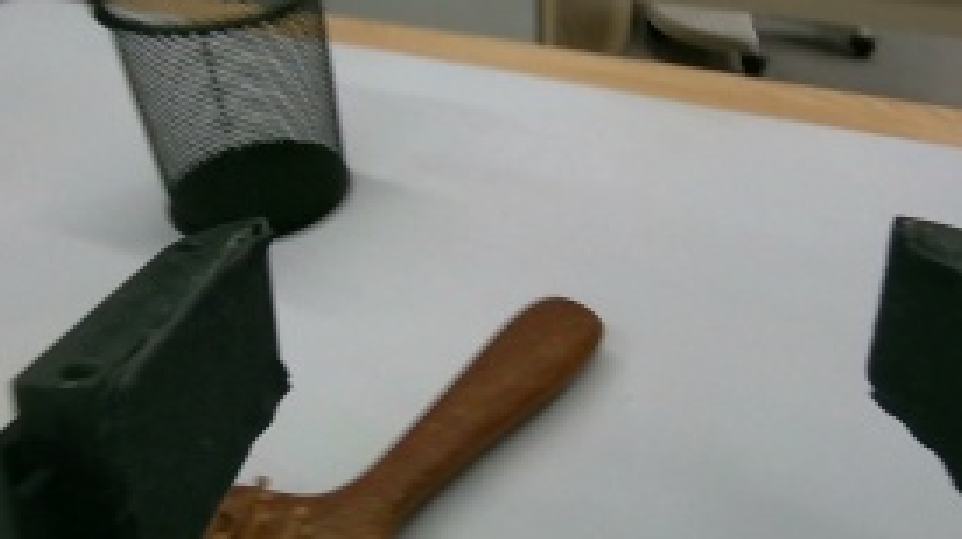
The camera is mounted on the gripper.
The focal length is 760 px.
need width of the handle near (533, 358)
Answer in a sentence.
From the image, the width of the handle near (533, 358) is estimated at 21 mm.
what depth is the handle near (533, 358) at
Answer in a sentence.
From where the picture was taken, the handle near (533, 358) is about 237 mm away.
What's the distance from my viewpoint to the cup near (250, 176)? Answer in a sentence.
The picture puts the cup near (250, 176) at a depth of 306 mm.
